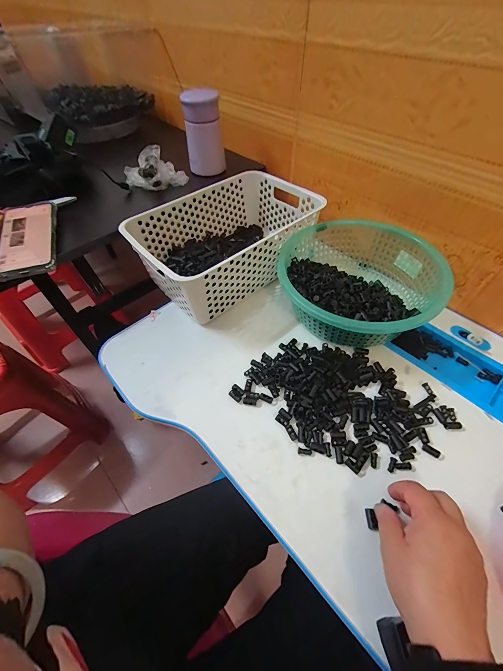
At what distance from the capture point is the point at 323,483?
12.61 inches

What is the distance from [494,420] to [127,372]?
0.501 m

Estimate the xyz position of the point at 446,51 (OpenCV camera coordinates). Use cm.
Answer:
(23.1, -33.6, 33.4)

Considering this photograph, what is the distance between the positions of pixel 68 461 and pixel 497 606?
3.413ft

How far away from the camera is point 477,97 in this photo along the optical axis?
0.330 metres

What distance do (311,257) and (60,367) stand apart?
1.157m

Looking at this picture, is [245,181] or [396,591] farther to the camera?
[245,181]

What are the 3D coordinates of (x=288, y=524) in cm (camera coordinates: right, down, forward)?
(3.9, 19.9, 29.8)

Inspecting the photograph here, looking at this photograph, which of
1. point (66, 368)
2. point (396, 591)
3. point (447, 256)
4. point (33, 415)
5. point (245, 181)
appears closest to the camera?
point (396, 591)

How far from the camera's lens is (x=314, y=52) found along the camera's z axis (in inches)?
16.88

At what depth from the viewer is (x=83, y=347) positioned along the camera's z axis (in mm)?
1185

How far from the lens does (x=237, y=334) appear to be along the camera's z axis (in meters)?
0.453

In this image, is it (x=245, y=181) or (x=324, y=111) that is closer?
(x=324, y=111)

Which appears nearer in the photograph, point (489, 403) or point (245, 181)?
point (489, 403)

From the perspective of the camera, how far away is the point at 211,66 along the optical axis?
822mm

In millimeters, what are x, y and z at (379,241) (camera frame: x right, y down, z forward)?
(225, -165, 495)

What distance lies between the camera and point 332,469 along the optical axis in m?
0.328

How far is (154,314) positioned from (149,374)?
118mm

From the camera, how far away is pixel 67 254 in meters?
0.429

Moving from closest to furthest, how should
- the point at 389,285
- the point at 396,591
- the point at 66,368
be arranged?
the point at 396,591 < the point at 389,285 < the point at 66,368

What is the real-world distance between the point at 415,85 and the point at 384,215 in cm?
17.0

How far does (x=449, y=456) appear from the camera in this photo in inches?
13.19

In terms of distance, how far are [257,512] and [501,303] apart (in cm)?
45.2
